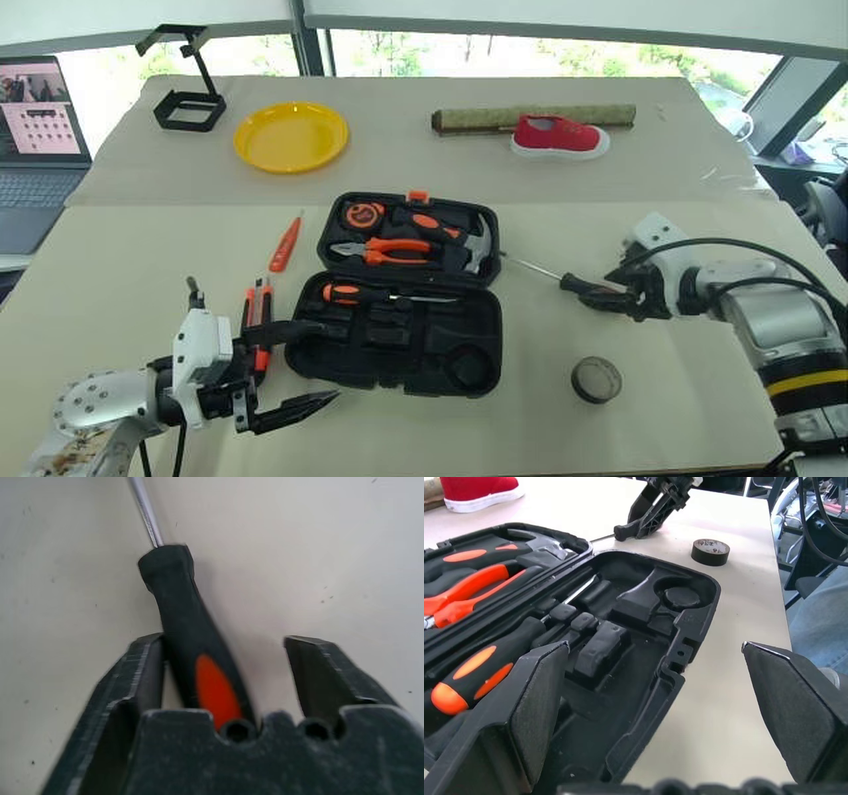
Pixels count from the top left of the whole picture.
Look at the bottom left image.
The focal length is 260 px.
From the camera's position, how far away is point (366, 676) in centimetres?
6.9

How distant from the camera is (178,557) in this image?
100 millimetres

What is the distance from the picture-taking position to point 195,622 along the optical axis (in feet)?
0.31

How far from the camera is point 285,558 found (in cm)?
11.6

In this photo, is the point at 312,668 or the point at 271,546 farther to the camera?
the point at 271,546

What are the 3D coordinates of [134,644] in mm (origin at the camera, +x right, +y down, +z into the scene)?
(-26, 4, 91)

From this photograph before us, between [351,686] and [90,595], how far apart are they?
10.0 cm

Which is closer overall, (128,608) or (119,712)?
(119,712)

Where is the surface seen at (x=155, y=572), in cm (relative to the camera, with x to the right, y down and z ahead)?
(-2.0, -2.3, 9.9)

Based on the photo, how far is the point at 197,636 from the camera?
9.4cm

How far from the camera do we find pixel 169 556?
0.10m

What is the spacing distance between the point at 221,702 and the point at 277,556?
6.8 centimetres

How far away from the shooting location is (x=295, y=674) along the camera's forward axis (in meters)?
0.10

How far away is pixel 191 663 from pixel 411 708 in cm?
9.2

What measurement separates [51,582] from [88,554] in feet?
0.07

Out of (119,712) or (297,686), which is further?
(297,686)

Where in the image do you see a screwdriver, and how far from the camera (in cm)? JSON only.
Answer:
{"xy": [188, 636], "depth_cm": 9.4}

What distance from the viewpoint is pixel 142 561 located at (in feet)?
0.33
